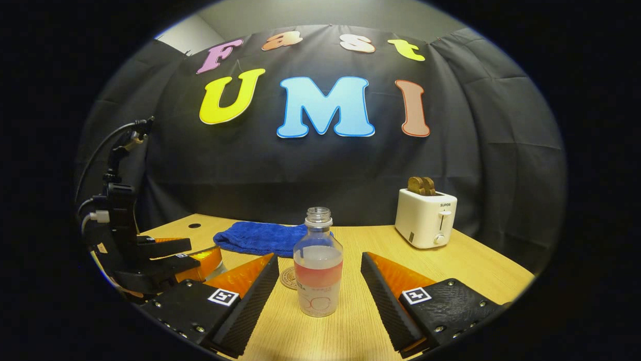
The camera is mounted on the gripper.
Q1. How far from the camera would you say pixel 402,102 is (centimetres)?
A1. 55.3 cm

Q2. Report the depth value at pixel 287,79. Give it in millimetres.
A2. 580 mm

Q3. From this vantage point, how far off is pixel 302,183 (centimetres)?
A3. 60.9 cm

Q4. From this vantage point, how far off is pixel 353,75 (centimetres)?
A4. 56.3 cm

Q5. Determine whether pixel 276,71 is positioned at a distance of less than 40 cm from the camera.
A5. nope

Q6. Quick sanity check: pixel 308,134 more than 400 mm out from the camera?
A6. yep

